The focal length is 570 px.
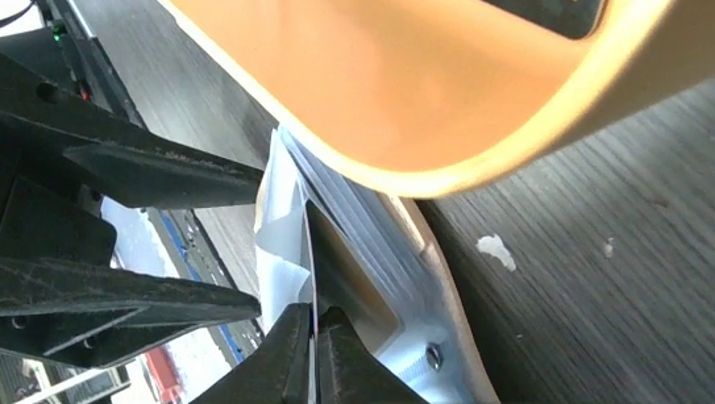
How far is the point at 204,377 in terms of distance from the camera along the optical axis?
514 millimetres

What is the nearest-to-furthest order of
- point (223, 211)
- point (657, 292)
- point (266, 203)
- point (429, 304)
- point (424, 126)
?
point (424, 126) → point (657, 292) → point (429, 304) → point (266, 203) → point (223, 211)

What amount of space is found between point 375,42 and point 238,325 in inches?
10.88

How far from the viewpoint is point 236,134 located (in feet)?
0.742

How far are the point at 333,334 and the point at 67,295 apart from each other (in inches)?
3.76

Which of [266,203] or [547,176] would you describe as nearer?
[547,176]

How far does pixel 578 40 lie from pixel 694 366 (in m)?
0.053

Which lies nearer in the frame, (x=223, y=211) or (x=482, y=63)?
(x=482, y=63)

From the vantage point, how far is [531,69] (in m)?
0.084

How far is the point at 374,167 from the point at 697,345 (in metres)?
0.061

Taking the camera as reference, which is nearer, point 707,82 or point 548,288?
point 707,82

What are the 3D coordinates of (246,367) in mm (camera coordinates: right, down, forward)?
(-19, 29, 95)

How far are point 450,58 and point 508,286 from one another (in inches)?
2.04

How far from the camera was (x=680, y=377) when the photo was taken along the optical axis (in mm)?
91

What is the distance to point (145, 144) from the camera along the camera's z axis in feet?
0.619

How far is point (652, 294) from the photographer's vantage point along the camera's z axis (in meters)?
0.091

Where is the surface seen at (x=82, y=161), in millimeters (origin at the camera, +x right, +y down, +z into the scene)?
(-95, -14, 192)

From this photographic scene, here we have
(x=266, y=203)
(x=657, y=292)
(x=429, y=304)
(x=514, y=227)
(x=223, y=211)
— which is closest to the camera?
(x=657, y=292)

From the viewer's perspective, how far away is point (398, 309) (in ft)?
0.517

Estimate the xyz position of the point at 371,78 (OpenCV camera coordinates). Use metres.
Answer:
(0.002, -0.018, 0.084)

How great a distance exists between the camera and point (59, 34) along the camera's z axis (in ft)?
1.422

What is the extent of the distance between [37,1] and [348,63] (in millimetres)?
499

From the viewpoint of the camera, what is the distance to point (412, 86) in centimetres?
8.2
